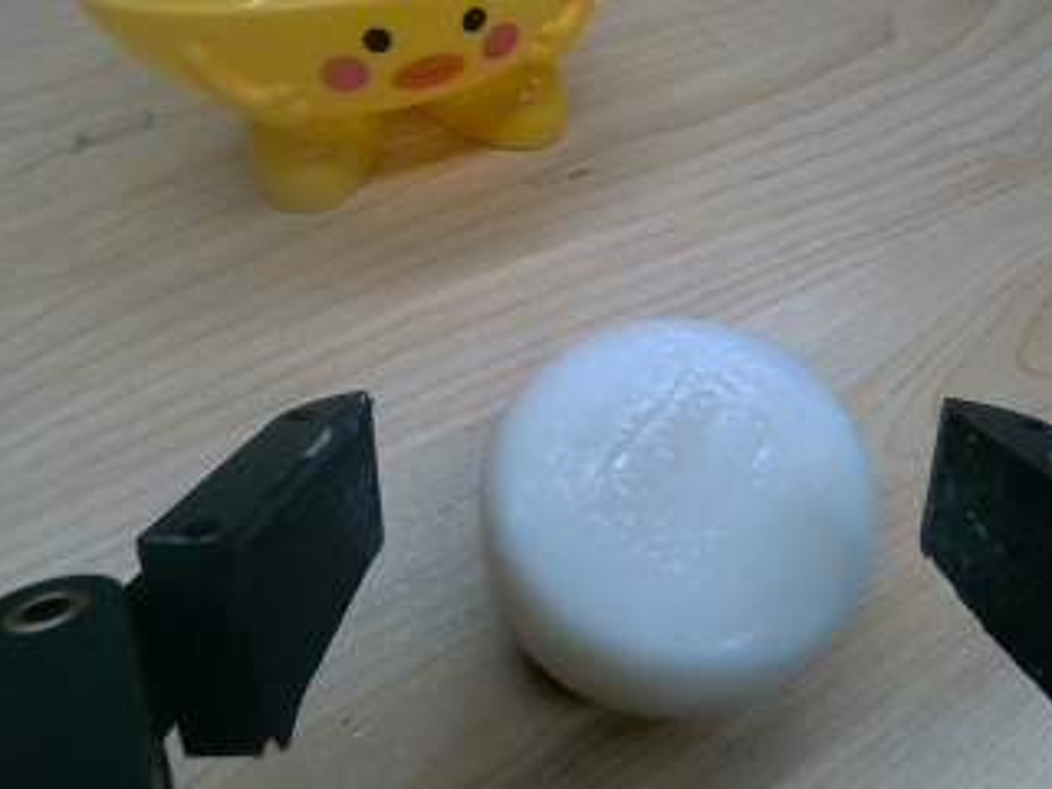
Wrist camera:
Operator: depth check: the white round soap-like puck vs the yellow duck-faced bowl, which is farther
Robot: yellow duck-faced bowl
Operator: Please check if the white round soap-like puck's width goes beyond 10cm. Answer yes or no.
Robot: No.
